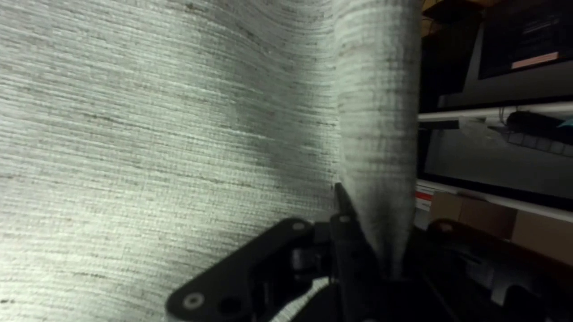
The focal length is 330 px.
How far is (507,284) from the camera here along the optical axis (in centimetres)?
10.2

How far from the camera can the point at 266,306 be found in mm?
104

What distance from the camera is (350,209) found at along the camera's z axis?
136 millimetres

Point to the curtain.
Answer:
(156,134)

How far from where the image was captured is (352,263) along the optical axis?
94 mm

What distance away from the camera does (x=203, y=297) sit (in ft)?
0.286

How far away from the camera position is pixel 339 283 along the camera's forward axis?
87mm

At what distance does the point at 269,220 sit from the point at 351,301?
110 mm

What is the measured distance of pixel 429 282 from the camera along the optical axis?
8.7 centimetres

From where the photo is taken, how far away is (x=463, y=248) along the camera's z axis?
4.37 inches

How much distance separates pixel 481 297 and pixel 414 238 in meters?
0.030

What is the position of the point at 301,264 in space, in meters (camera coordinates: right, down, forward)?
(0.005, 0.037, 0.121)

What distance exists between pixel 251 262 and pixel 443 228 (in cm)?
7.1

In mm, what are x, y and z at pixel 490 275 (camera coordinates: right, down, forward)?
(64, 36, 105)

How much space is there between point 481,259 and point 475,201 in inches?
54.34
